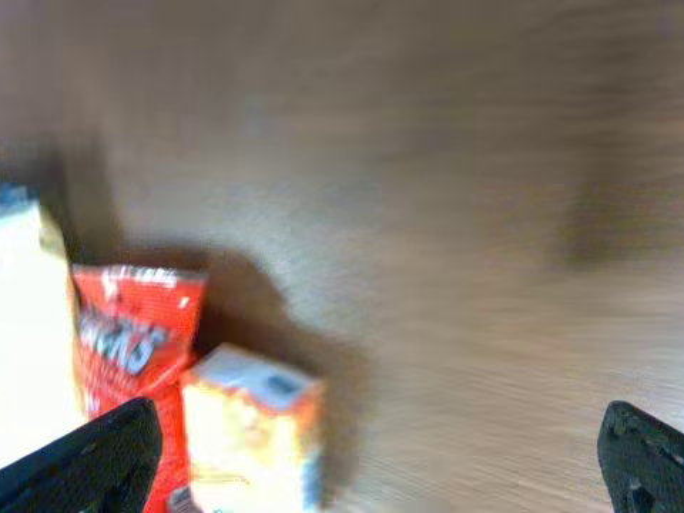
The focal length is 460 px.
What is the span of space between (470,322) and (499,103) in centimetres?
6.6

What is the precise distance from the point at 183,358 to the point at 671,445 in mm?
166

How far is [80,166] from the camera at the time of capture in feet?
0.803

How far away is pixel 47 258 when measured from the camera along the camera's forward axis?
0.233m

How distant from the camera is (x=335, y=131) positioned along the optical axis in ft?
0.501

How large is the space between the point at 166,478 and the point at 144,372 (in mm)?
45

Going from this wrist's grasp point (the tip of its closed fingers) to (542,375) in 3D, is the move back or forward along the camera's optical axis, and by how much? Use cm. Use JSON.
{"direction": "forward", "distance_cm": 3.9}

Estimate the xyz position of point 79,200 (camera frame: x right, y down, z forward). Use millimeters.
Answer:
(-138, -30, 254)

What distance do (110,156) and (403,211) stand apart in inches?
6.16

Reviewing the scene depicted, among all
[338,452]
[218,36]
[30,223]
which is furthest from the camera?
[30,223]

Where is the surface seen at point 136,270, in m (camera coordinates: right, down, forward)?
(-0.103, 0.007, 0.240)

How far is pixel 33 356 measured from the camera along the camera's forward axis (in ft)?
0.804

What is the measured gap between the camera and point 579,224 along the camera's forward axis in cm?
11.7

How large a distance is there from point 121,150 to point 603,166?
7.96 inches

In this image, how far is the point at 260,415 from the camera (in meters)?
0.163

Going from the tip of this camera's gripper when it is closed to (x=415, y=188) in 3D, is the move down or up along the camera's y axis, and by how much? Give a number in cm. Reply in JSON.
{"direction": "up", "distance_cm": 5.5}

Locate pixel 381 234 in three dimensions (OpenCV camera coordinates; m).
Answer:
(0.013, -0.007, 0.153)

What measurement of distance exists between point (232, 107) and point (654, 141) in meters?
0.138

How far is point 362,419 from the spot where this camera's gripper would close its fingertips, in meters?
0.090

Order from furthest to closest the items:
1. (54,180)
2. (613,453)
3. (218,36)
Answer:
(54,180) > (218,36) > (613,453)

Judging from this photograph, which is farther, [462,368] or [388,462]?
[388,462]

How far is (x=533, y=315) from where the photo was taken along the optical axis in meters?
0.130

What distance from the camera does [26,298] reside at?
0.769 feet

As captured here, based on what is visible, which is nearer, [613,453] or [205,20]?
[613,453]

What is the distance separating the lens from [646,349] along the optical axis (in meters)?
0.115

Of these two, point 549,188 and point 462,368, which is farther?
point 462,368

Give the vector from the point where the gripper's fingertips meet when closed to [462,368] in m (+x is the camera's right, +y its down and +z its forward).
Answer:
(0.032, 0.002, 0.054)
